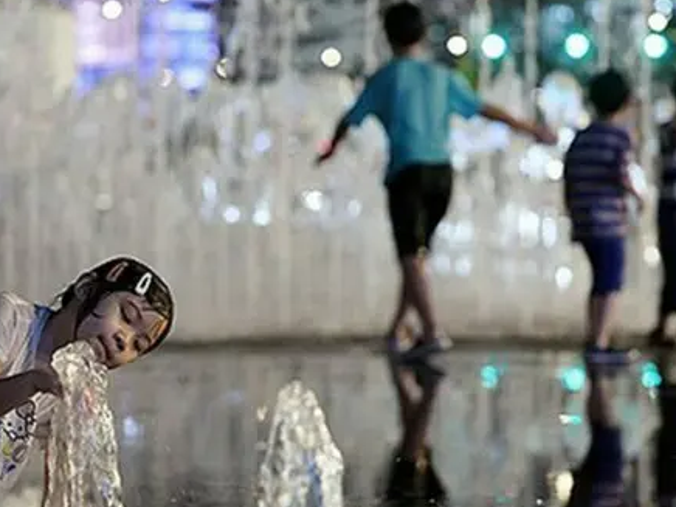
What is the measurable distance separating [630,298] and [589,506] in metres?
11.9

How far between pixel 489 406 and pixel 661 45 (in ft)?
171

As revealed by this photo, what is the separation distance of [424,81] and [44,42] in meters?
11.0

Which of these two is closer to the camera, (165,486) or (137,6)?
(165,486)

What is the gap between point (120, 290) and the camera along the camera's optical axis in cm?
529

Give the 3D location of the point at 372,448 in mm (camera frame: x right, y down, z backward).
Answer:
(98, 551, -8896)

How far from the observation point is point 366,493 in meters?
7.66

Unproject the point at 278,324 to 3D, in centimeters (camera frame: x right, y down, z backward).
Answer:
(-30, 36, -1599)

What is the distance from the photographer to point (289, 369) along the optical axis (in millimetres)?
12579

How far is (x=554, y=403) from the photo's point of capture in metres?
10.7

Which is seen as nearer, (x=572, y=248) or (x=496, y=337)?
(x=496, y=337)

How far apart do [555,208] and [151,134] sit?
11.7ft

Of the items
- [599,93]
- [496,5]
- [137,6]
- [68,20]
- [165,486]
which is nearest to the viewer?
[165,486]

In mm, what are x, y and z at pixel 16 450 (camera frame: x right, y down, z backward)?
(-566, 347, -5543)

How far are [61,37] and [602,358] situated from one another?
12.2 m

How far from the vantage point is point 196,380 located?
38.8 ft

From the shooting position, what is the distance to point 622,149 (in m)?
13.7

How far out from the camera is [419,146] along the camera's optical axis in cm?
1358

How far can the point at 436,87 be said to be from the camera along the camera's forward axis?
13.7 m

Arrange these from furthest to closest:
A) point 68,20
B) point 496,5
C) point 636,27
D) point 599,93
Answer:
1. point 496,5
2. point 636,27
3. point 68,20
4. point 599,93

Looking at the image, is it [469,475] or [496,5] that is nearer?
[469,475]

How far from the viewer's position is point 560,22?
71.6 m

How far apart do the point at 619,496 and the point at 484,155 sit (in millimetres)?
17018
